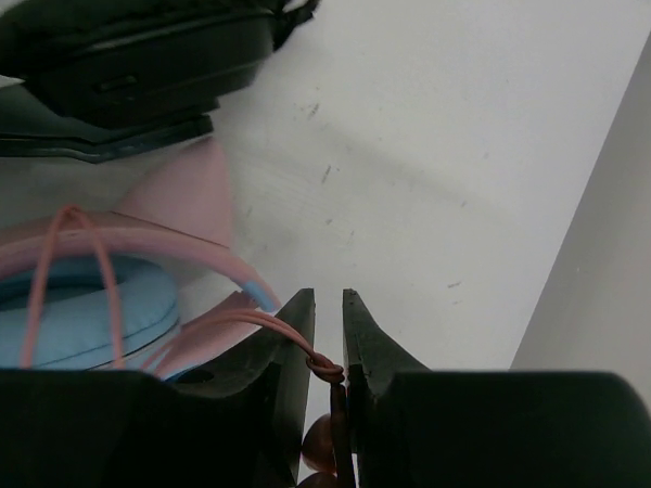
camera range gap pixel [487, 191] over pixel [67, 47]: 19.9 centimeters.
depth to pixel [49, 62]: 12.7 centimeters.
pixel [446, 58] depth from viewpoint: 27.1 centimeters.
pixel [379, 95] camera depth: 25.4 centimeters.
